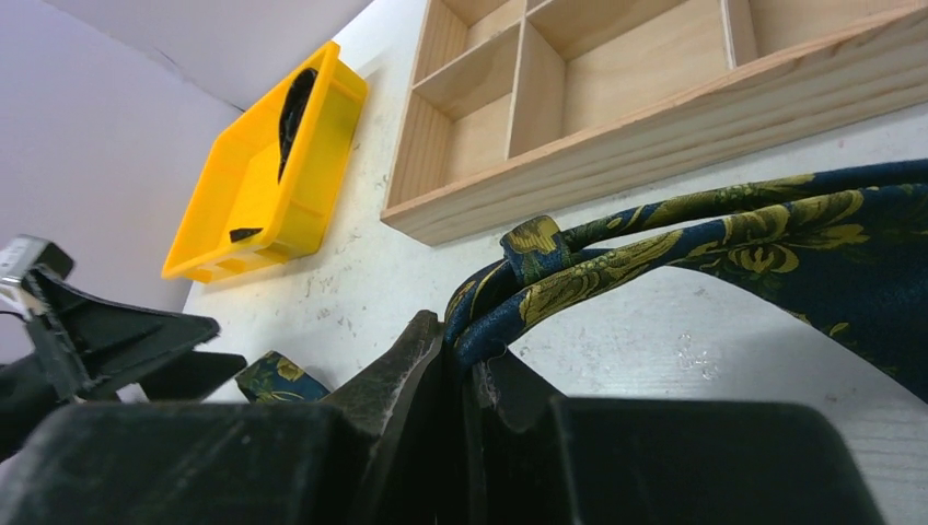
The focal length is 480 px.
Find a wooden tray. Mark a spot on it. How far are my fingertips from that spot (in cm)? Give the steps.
Where the fingertips would meet: pixel (451, 320), depth ≈ 14.9 cm
Wooden tray: pixel (584, 97), depth ≈ 29.6 cm
Ahead = object depth - fingertip depth = 29.6 - 14.9 = 14.7 cm
Right of the fingertips ≈ 8.1 cm
Down from the fingertips ≈ -12.1 cm
Total distance = sqrt(ahead^2 + right^2 + down^2) = sqrt(14.7^2 + 8.1^2 + (-12.1)^2) = 20.7 cm
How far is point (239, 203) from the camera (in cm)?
74.8
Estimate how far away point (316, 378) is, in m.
0.402
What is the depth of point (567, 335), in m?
0.246
